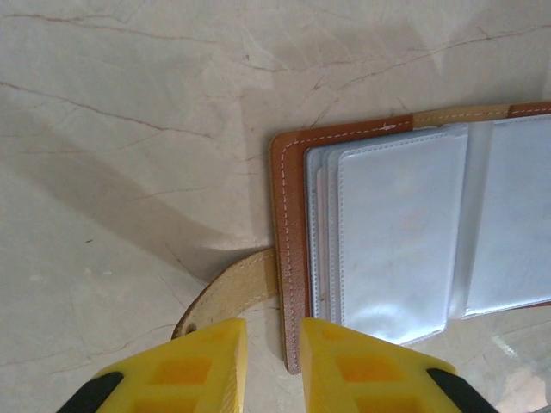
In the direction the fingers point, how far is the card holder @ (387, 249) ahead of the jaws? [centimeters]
4.5 cm
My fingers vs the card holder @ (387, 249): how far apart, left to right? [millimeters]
46 mm right
